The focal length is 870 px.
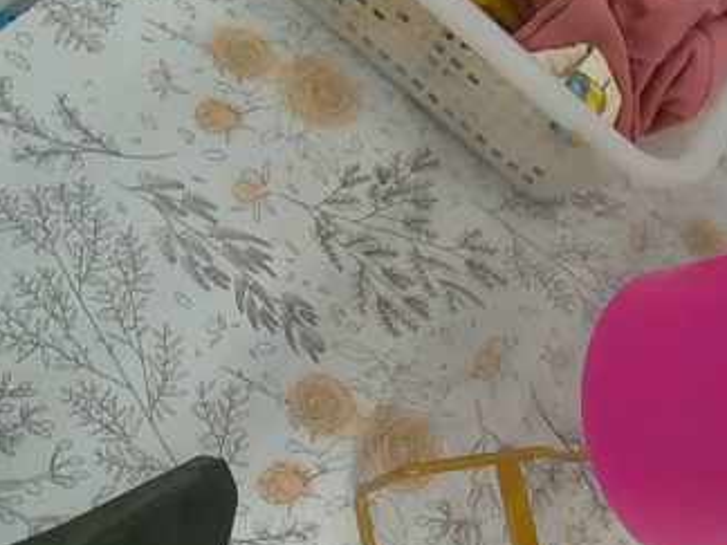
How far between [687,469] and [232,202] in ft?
0.897

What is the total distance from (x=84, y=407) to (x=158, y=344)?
39 mm

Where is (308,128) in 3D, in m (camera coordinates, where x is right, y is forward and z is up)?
(-0.025, 0.441, 0.068)

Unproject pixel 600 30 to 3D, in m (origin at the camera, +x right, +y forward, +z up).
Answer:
(0.102, 0.378, 0.104)

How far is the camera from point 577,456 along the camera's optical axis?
40.1 cm

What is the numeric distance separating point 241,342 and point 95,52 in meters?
0.145

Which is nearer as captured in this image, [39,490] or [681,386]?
[681,386]

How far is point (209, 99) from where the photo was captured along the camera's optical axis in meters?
0.429

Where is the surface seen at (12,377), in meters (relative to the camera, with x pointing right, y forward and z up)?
(-0.132, 0.352, -0.041)

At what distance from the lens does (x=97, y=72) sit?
16.39 inches

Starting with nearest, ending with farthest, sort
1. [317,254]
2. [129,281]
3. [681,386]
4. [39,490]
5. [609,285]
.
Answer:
[681,386], [39,490], [129,281], [317,254], [609,285]

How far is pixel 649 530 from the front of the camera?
19.8cm

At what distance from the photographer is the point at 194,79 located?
431 mm

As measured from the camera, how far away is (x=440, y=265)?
43.6 centimetres

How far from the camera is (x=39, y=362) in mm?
357

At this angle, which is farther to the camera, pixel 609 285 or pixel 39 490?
pixel 609 285

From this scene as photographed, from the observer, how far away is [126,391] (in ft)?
1.190

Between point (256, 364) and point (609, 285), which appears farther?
point (609, 285)

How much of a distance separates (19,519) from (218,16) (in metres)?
0.249

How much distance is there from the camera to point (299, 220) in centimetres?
41.9

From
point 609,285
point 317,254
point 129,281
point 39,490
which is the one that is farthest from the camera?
point 609,285

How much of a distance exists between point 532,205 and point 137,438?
0.775 feet

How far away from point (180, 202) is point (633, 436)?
10.27 inches
